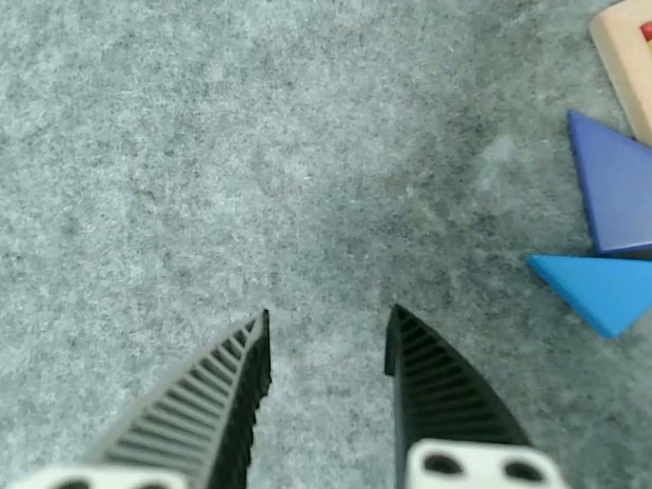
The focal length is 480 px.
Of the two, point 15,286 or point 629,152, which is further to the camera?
point 15,286

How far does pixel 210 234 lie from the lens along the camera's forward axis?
0.500ft

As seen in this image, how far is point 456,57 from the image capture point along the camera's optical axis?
148 millimetres

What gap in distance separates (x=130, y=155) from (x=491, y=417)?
0.427 ft

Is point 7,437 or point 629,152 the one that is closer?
point 629,152

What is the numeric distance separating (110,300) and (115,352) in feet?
0.055

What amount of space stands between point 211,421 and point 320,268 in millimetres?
70

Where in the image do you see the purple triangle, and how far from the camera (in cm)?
(620, 195), 13.7 cm

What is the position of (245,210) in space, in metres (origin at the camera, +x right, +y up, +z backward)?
(-0.026, 0.011, -0.152)

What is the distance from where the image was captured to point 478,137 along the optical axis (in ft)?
0.481

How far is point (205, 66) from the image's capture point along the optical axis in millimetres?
154

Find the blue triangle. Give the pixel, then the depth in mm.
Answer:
(601,289), 130 mm

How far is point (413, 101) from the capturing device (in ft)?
0.487

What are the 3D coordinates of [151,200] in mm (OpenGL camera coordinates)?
(-57, 14, -154)

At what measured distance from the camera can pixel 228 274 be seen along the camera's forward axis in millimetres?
152

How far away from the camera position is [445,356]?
0.344ft

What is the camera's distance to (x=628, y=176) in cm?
13.7
